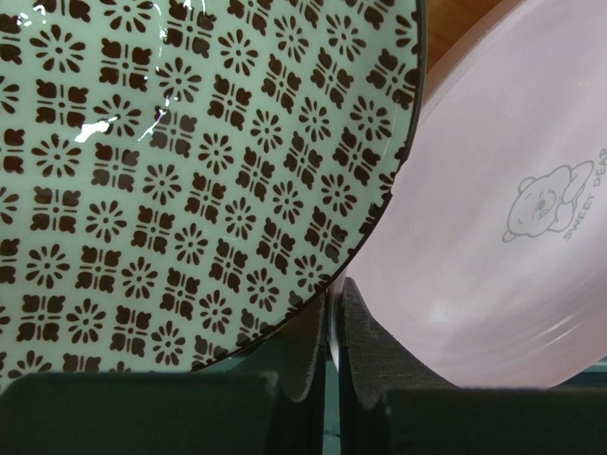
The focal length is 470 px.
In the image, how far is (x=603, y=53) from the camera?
0.480ft

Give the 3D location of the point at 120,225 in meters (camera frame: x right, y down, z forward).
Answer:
(-0.048, -0.001, 0.127)

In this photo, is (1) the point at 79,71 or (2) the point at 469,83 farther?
(2) the point at 469,83

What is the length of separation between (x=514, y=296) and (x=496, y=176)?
70 mm

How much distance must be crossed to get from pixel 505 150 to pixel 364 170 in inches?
2.98

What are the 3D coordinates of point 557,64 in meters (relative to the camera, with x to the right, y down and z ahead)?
(0.081, -0.052, 0.144)

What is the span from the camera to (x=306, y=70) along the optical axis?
110mm

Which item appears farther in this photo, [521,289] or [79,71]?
[521,289]

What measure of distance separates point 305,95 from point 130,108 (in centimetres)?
4.2

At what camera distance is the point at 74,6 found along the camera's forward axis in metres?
0.10

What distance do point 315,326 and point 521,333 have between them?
157 millimetres

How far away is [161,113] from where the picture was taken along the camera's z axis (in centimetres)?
11.7

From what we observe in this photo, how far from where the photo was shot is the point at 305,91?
0.11 meters

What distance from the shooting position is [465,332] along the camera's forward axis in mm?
207

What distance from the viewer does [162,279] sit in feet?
0.43

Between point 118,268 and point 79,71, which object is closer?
point 79,71

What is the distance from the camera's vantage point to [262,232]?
12.4cm

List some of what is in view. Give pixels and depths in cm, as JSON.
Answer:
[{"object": "plate", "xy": [574, 181], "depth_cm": 18.2}, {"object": "dark-patterned bowl", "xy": [107, 159], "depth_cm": 12.0}]
